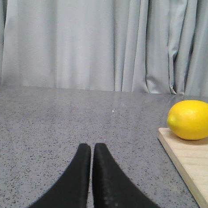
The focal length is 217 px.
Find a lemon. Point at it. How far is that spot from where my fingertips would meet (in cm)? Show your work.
Where the fingertips would meet: at (92, 158), depth ≈ 11.6 cm
Lemon: at (193, 119), depth ≈ 33.3 cm
Forward = object depth - fingertip depth = 33.3 - 11.6 = 21.7 cm
Right of the fingertips ≈ 15.4 cm
Down from the fingertips ≈ 0.1 cm
Total distance = √(forward² + right² + down²) = √(21.7² + 15.4² + 0.1²) = 26.6 cm
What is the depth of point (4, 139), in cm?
37.3
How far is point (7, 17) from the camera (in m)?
0.663
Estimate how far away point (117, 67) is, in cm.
72.8
